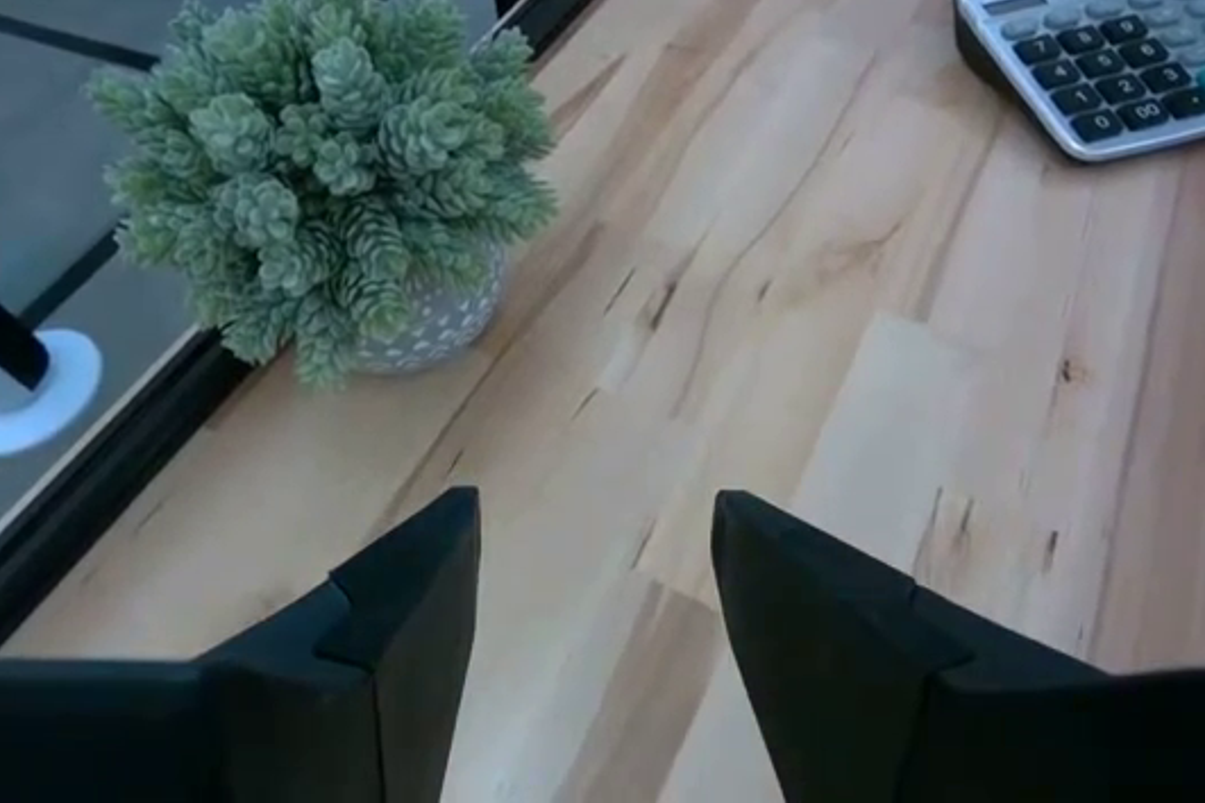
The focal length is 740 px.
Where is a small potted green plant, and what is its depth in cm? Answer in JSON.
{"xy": [325, 182], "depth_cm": 22.0}
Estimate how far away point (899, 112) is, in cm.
37.7
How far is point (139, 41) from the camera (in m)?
2.402
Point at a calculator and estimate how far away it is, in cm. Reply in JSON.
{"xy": [1122, 62], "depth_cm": 35.0}
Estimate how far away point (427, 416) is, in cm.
30.5
